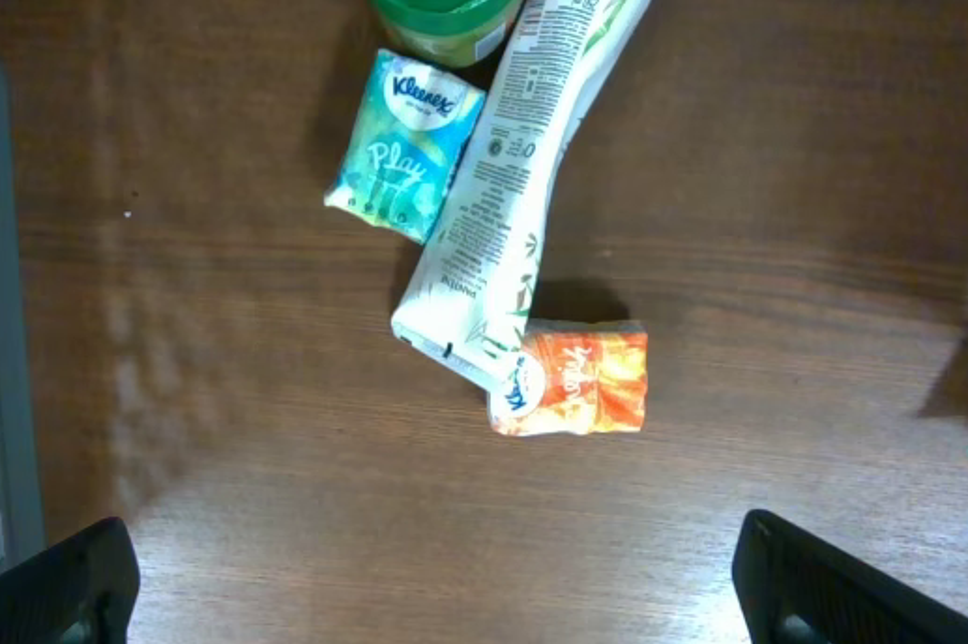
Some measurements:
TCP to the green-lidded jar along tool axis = 7.1 inches.
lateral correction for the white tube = Right.
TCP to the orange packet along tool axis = 7.1 inches.
